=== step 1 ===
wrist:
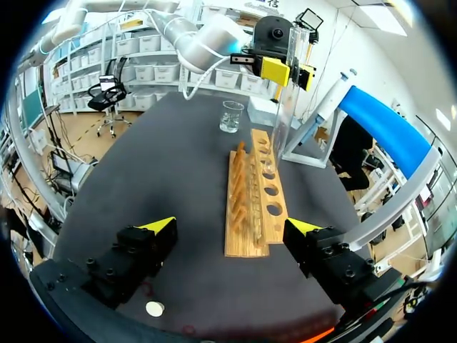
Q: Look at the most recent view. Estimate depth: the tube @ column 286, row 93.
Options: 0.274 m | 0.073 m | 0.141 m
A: 0.141 m
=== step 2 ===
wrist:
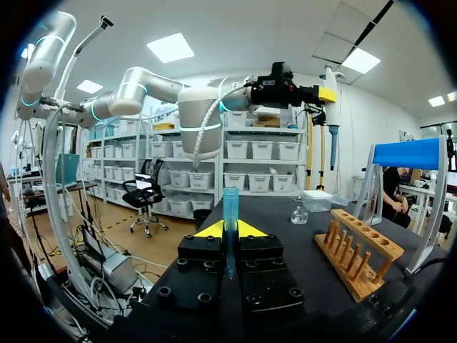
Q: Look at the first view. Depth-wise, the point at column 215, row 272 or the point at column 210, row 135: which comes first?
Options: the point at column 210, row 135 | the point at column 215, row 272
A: the point at column 215, row 272
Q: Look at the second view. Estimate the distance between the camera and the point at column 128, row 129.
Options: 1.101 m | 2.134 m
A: 2.134 m
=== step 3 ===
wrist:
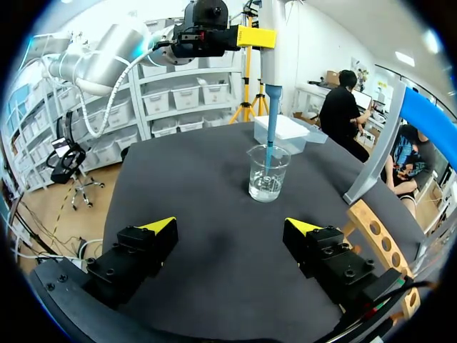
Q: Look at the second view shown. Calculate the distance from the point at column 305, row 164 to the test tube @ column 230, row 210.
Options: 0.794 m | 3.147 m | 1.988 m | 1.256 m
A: 1.988 m
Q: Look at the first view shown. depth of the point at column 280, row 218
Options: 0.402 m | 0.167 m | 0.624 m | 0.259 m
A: 0.167 m
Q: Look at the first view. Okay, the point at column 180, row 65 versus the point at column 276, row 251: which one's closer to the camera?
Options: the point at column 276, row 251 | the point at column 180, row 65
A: the point at column 276, row 251
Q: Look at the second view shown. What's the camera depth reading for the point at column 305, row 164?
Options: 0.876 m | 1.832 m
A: 1.832 m
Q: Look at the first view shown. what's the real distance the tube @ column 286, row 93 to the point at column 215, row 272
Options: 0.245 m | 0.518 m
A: 0.245 m
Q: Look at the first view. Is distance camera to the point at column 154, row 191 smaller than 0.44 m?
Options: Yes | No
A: Yes
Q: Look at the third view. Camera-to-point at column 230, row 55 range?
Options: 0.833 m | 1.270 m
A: 1.270 m
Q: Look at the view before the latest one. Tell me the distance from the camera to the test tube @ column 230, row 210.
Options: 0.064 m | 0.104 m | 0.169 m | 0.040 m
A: 0.104 m
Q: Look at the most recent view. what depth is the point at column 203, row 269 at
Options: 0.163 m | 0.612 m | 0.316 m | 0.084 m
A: 0.163 m
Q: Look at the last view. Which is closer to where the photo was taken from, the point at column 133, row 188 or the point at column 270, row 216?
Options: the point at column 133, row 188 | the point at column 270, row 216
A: the point at column 270, row 216
